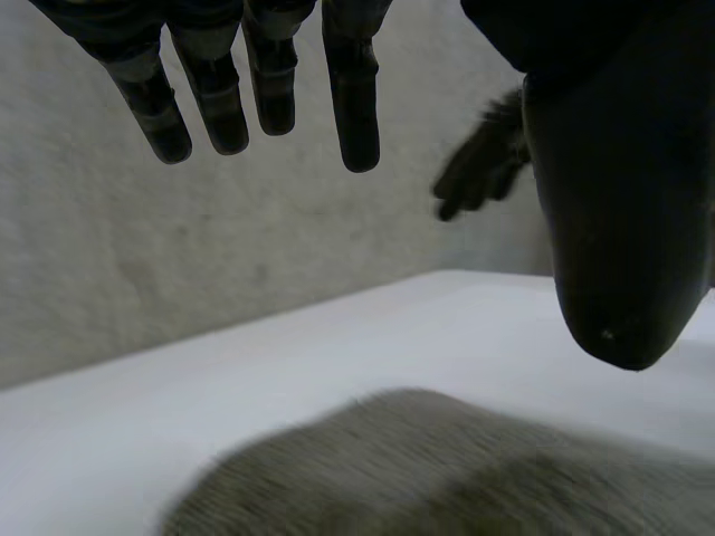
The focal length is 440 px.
Tell me the distance from the viewpoint to the spot at pixel (83, 113). Reply in plain English. -> The distance from the camera to the spot at pixel (83, 113) is 515 mm.
Tell me the distance from the viewpoint to the spot at pixel (103, 202). Reply in plain English. -> The distance from the camera to the spot at pixel (103, 202) is 536 mm.
Tell me the distance from the viewpoint to the spot at pixel (232, 226). Reply in plain English. -> The distance from the camera to the spot at pixel (232, 226) is 651 mm.
